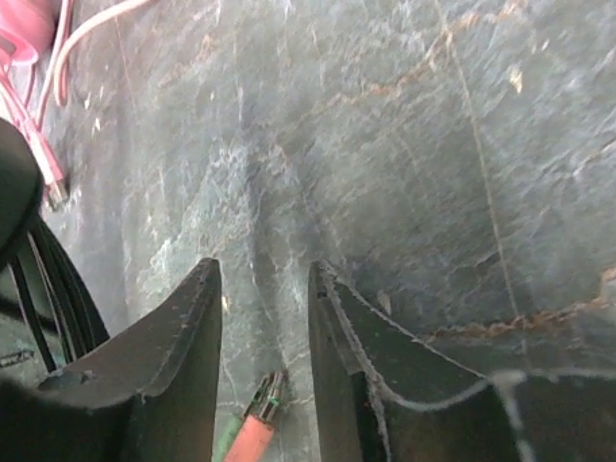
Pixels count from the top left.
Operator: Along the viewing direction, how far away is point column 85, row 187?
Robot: Estimated at 0.31 m.
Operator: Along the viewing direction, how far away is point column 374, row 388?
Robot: Estimated at 0.07 m.
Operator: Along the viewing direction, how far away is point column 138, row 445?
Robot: Estimated at 0.05 m.
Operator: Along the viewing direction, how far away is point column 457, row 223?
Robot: Estimated at 0.13 m.
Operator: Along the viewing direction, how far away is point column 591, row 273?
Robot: Estimated at 0.10 m.
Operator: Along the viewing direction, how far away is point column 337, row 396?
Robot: Estimated at 0.09 m.
